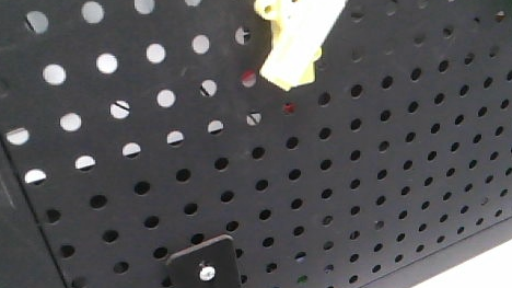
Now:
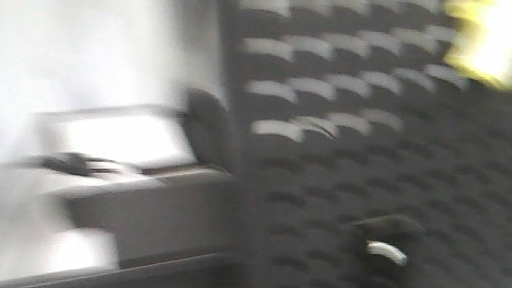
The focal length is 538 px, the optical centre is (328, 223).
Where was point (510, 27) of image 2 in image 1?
[307, 15]
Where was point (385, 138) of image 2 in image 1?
[182, 159]
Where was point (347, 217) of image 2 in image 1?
[156, 251]
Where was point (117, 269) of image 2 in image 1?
out of view
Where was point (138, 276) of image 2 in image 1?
out of view
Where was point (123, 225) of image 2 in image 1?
out of view
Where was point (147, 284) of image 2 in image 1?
out of view
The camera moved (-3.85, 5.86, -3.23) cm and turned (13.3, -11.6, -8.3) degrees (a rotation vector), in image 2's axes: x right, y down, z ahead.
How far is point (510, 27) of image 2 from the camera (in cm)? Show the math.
Same point in image 1: (307, 15)
Lens distortion: small
Without the rotation = (307, 15) rotated by (-13.3, 11.6, 8.3) degrees = (435, 154)
Disparity in y = 154 − 27 = 127 px
Pixels from centre = 154 − 223 = -69 px
Depth = (focal length × move down − pixels from centre × move ahead) ÷ disparity = (538 × 5.86 − (-69) × (-3.23)) ÷ 127 = (3152.68 − 222.87) ÷ 127 = 2929.81 ÷ 127 = 23.1 cm
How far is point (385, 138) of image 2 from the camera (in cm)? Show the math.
Same point in image 1: (182, 159)
Lens distortion: small
Without the rotation = (182, 159) rotated by (-13.3, 11.6, 8.3) degrees = (296, 273)
Disparity in y = 273 − 138 = 135 px
Pixels from centre = 273 − 223 = 50 px
Depth = (focal length × move down − pixels from centre × move ahead) ÷ disparity = (538 × 5.86 − 50 × (-3.23)) ÷ 135 = (3152.68 − (-161.5)) ÷ 135 = 3314.18 ÷ 135 = 24.5 cm
